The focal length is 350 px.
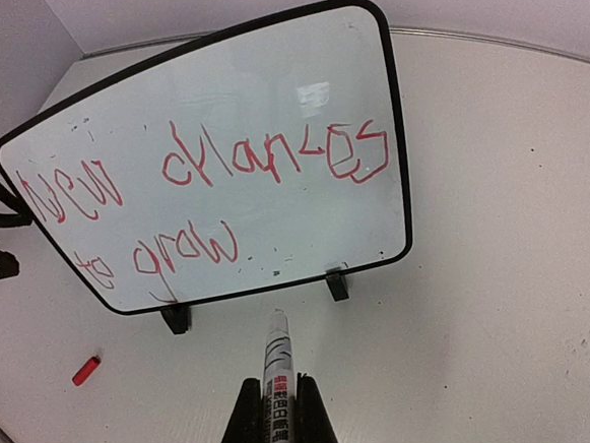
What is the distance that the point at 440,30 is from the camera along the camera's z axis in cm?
44.6

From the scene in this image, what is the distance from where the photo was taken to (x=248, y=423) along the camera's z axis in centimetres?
7.0

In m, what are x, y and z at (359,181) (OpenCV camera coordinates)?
(0.045, -0.027, 0.236)

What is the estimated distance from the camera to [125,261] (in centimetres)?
27.5

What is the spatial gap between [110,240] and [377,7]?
254 mm

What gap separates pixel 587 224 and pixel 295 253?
12.09 inches

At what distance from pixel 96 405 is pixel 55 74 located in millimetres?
738

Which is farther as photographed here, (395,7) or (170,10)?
(170,10)

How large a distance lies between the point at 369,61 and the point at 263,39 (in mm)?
60

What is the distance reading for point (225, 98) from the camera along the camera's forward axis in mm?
189

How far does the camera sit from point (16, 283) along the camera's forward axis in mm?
400

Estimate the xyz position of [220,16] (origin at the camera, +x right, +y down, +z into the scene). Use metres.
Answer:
(-0.132, -0.372, 0.551)

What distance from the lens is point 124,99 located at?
0.600ft

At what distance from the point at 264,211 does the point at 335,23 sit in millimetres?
135

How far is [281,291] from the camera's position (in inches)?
12.68

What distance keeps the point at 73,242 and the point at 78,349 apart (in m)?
0.165

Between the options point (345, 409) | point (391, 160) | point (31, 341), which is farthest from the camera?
point (31, 341)

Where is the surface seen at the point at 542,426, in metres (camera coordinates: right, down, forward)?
(0.216, 0.177, 0.215)

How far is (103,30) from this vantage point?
24.67 inches

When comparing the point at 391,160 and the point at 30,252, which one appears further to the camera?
the point at 30,252

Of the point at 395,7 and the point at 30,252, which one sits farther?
the point at 395,7

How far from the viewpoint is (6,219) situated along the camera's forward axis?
0.239 m

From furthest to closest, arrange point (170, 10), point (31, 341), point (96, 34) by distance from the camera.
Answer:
point (96, 34)
point (170, 10)
point (31, 341)
